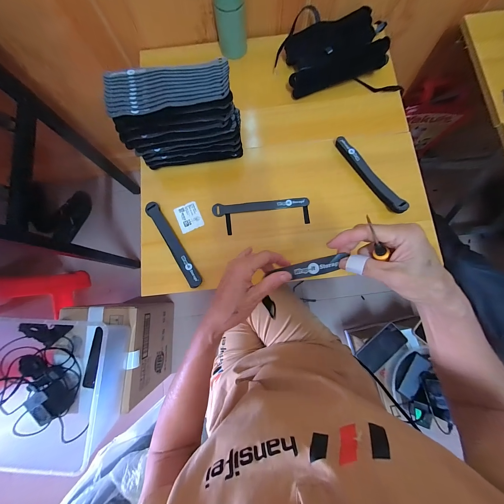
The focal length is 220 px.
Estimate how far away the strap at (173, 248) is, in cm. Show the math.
Endpoints: (148, 203), (198, 286)
Real span ≈ 19.6 cm
Apparent span = √((198 - 148)² + (286 - 203)²) = 97 px
Depth = focal length × real span / apparent span = 220 × 19.6 / 97 = 44.5 cm
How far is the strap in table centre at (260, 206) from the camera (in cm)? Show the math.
Endpoints: (211, 211), (309, 203)
Real span ≈ 20.4 cm
Apparent span = √((309 - 211)² + (211 - 203)²) = 98 px
Depth = focal length × real span / apparent span = 220 × 20.4 / 98 = 45.8 cm
